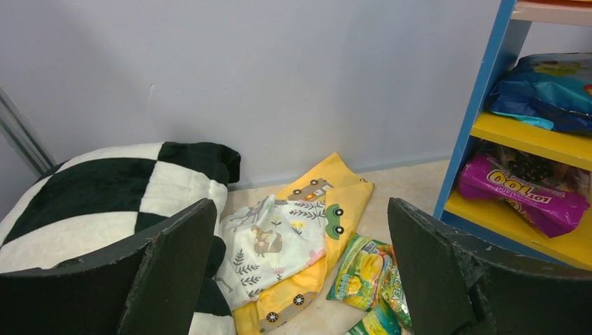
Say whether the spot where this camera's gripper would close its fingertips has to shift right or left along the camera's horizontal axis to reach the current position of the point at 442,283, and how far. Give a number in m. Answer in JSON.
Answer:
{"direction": "right", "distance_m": 0.043}

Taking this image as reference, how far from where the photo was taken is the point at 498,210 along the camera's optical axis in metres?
0.43

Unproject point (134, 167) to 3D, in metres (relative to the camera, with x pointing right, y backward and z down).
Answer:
(-0.268, -0.484, -0.001)

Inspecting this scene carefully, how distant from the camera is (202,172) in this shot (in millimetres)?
563

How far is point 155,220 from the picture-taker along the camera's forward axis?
398 mm

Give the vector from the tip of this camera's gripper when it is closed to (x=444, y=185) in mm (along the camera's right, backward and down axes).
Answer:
(205, -279, 6)

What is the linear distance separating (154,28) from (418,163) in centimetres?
64.6

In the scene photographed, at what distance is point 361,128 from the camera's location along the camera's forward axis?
0.70 m

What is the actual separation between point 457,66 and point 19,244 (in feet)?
2.62

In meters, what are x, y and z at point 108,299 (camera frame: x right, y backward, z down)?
(-0.043, -0.067, 0.030)

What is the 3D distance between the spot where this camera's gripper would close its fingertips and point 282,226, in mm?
443

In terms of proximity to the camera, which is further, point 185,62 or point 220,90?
point 220,90

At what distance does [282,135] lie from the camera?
0.68 metres

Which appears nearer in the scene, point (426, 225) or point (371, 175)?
point (426, 225)

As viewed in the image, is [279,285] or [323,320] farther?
[279,285]

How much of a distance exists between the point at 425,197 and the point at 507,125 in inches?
12.66

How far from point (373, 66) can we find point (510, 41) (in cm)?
30.5

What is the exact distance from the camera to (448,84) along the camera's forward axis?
67.0 centimetres

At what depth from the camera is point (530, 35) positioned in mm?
645

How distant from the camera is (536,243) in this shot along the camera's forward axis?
38.3cm

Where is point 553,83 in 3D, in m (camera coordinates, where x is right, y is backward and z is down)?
(0.275, -0.325, -0.092)

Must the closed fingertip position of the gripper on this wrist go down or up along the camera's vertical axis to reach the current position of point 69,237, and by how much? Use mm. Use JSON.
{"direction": "down", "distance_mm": 62}

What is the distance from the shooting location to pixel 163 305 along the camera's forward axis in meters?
0.09

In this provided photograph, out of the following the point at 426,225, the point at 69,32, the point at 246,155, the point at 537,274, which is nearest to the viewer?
the point at 537,274

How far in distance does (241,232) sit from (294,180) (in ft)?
0.76

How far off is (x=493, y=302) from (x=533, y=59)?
0.43 m

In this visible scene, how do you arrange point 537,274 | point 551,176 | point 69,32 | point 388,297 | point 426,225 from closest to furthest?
point 537,274 → point 426,225 → point 551,176 → point 388,297 → point 69,32
